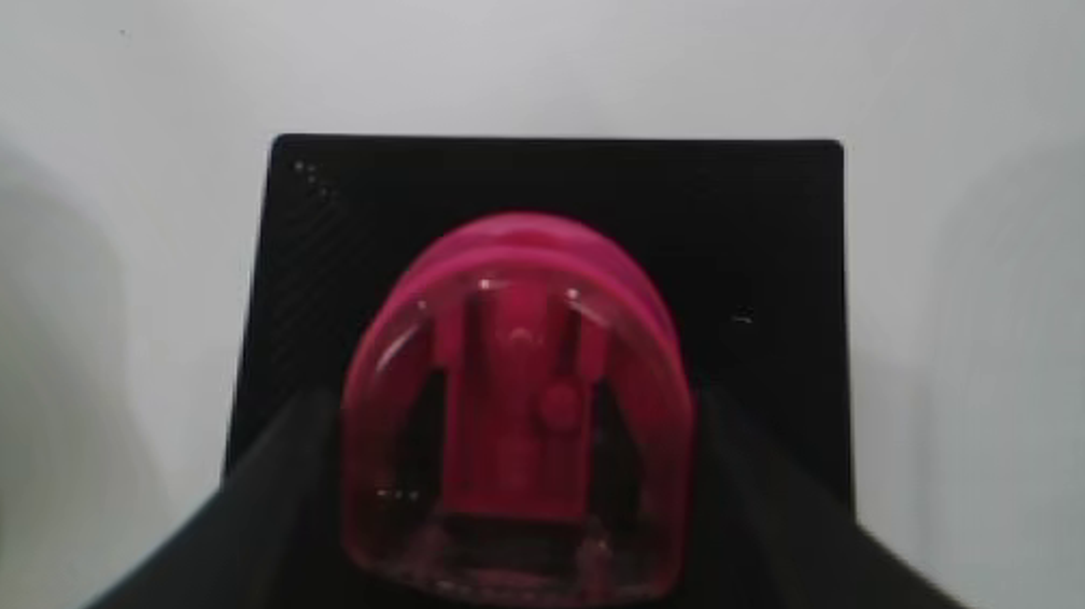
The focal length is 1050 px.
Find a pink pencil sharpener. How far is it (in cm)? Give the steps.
Position in the image: (517, 409)
Edge pixels: (510, 604), (527, 215)
Size in the image = √((527 − 510)² + (604 − 215)²) = 389 px
Real size ≈ 4.0 cm
Depth = focal length × real size ÷ size in the image = 1050 × 4.0 ÷ 389 = 10.8 cm
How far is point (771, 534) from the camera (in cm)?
8.5
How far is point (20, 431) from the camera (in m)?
0.242
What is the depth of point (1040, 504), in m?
0.212
